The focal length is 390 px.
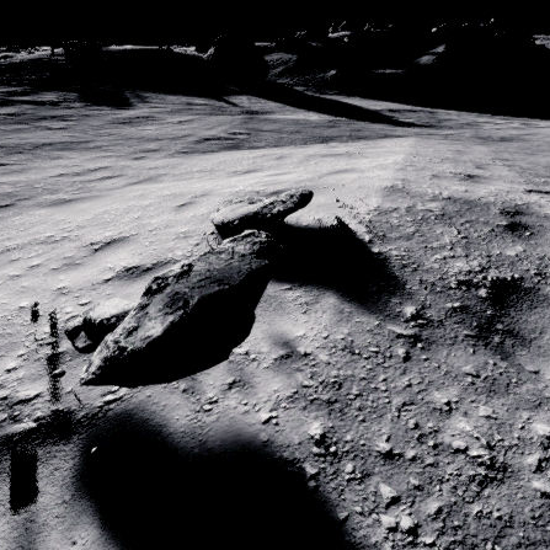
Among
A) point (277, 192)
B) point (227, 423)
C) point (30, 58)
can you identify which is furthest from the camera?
point (30, 58)

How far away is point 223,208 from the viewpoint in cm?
458

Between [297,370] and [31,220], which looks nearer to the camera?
[297,370]

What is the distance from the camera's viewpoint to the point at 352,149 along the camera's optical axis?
10041 millimetres

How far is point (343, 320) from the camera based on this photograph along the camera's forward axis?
2.93m

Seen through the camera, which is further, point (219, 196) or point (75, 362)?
point (219, 196)

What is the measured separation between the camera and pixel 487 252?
12.6ft

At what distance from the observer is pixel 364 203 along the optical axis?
4698 mm

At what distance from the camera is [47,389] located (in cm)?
261

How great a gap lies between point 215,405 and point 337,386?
733 mm

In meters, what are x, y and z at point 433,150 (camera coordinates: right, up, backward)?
(3.85, 3.06, -9.76)

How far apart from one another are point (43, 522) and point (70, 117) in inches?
689

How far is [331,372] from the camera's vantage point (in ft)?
8.26

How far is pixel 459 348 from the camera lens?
2.76m

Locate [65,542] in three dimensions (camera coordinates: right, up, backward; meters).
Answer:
(-0.94, -1.19, -1.77)

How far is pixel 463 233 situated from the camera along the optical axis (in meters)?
4.16

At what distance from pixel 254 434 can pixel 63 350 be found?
68.7 inches

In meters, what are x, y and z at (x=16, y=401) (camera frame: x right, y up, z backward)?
(-1.72, -0.84, -2.54)

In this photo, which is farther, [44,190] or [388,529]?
[44,190]

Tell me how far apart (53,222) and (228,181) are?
9.83 ft

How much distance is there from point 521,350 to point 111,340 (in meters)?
2.62

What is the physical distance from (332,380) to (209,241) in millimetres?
2383

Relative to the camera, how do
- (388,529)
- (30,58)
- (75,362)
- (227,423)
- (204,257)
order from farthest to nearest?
(30,58) → (75,362) → (204,257) → (227,423) → (388,529)
